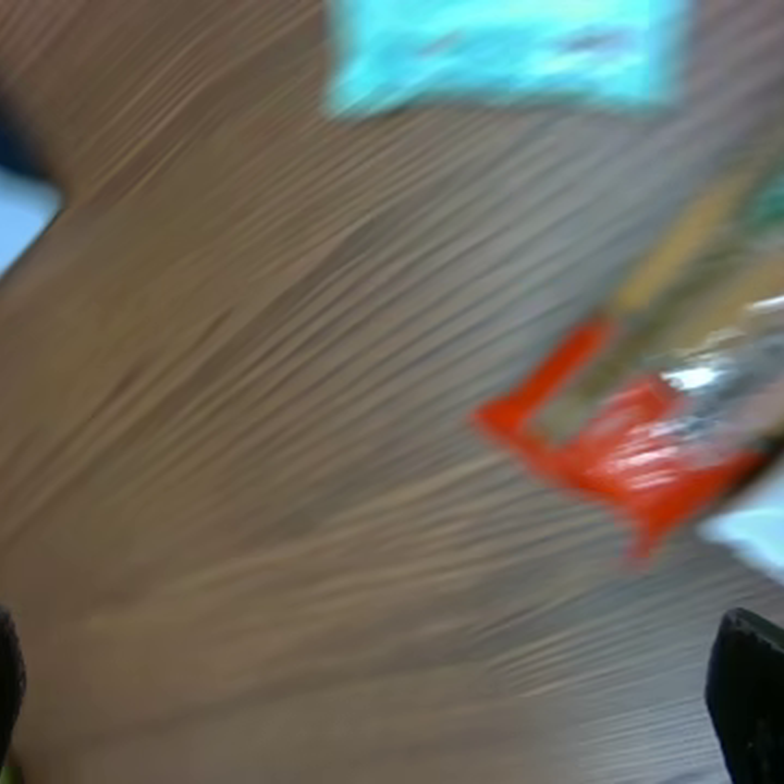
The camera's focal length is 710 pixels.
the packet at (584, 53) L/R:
right
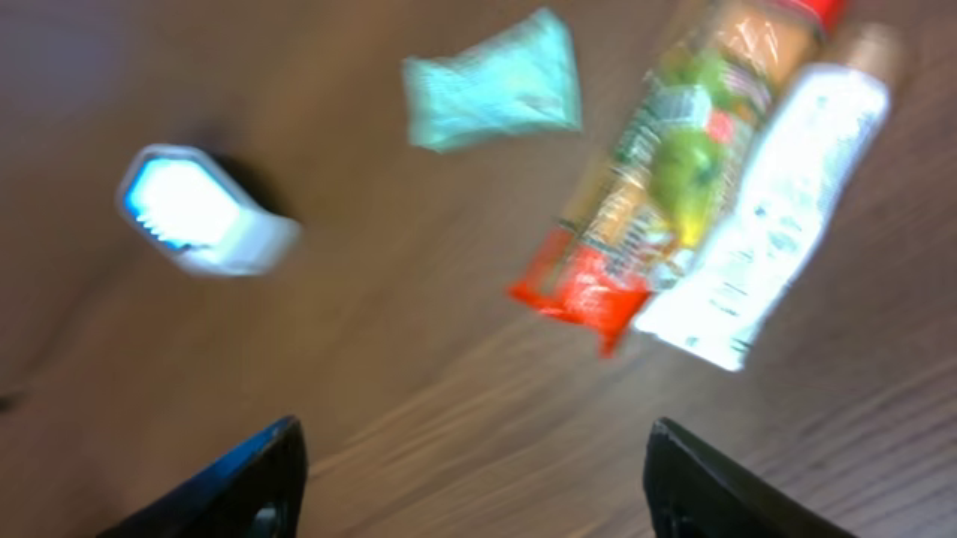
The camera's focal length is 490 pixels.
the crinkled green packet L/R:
right
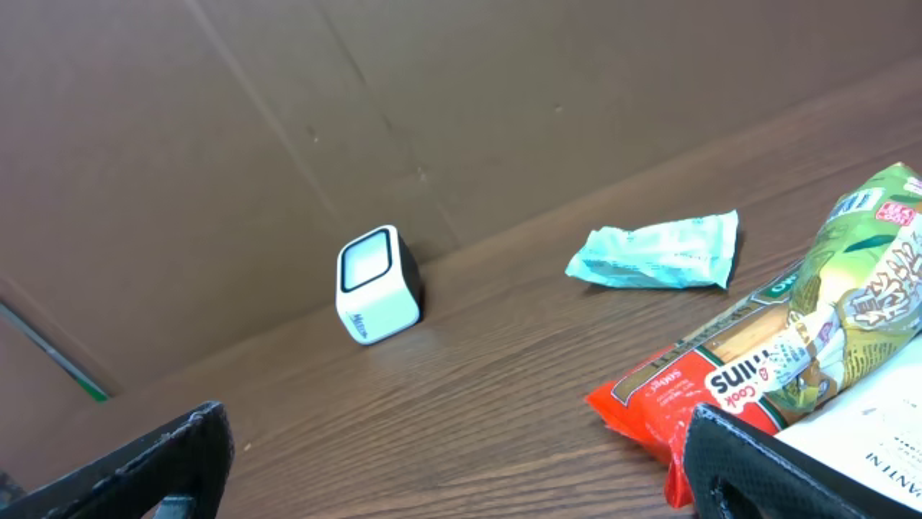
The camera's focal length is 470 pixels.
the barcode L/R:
right
